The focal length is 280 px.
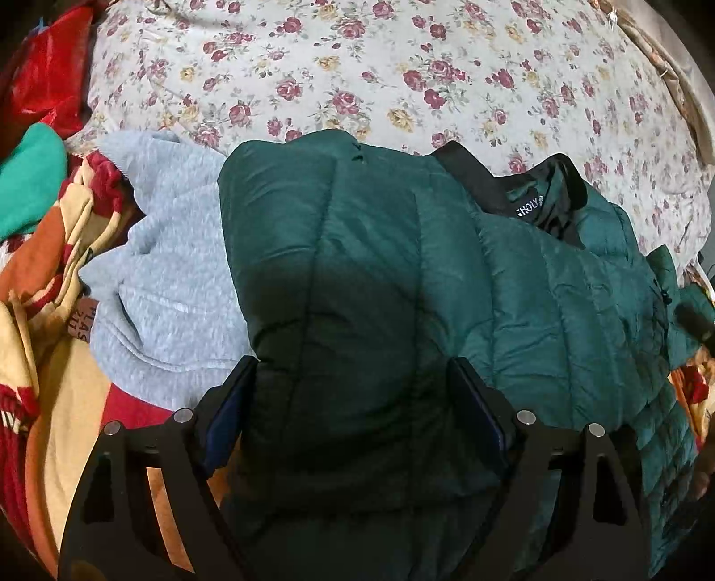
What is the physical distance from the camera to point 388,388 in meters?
0.089

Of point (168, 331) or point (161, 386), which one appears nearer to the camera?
point (161, 386)

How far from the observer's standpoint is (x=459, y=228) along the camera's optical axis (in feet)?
0.453

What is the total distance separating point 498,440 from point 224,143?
1.031 ft

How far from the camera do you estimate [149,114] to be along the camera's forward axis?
0.209m

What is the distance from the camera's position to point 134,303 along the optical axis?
142 millimetres

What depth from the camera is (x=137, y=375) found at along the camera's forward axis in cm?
11.8

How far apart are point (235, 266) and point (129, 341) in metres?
0.105

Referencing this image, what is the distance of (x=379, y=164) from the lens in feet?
0.570

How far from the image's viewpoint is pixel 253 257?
3.87 inches

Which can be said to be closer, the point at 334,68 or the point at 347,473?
the point at 347,473

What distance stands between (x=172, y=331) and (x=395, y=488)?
0.493 feet

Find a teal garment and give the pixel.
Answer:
(27, 178)

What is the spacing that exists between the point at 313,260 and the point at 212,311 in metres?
0.096

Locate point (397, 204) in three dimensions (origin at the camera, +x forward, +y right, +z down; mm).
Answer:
(130, 22, -43)

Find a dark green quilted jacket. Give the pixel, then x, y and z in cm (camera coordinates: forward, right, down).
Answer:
[558, 313], at (12.6, 11.7, 1.2)

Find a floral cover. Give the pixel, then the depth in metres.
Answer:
(357,67), 0.221 metres

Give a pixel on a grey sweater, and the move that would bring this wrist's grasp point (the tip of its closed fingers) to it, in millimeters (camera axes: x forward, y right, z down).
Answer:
(170, 277), offset (34, -131, -45)

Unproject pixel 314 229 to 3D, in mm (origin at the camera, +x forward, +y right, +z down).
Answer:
(102, -15, -24)

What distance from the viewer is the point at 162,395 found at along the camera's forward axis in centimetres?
11.7

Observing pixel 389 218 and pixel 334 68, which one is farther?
pixel 334 68
